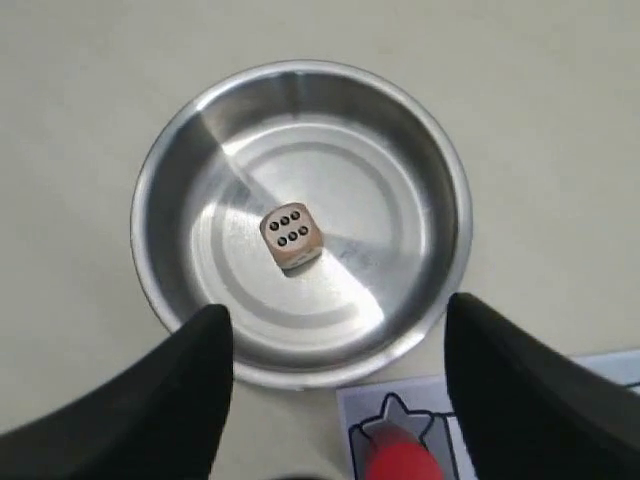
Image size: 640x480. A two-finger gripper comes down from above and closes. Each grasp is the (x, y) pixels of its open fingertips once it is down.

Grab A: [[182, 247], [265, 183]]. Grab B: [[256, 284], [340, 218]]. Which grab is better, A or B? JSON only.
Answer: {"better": "B", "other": "misses"}

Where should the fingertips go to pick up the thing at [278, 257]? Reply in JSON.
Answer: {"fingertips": [[253, 261], [332, 223]]}

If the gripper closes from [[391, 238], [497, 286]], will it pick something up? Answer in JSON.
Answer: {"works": true}

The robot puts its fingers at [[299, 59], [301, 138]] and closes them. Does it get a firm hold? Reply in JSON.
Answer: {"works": true}

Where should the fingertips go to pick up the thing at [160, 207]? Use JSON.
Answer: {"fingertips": [[398, 222], [488, 277]]}

